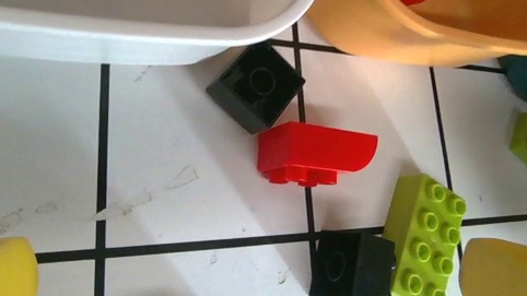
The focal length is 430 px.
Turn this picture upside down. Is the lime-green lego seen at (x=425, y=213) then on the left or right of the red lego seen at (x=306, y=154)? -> left
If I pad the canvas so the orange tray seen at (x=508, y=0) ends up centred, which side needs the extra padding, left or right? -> right
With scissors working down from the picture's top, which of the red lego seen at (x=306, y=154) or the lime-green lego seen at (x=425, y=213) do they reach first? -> the red lego
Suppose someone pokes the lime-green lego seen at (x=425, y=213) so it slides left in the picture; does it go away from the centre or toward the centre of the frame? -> toward the centre
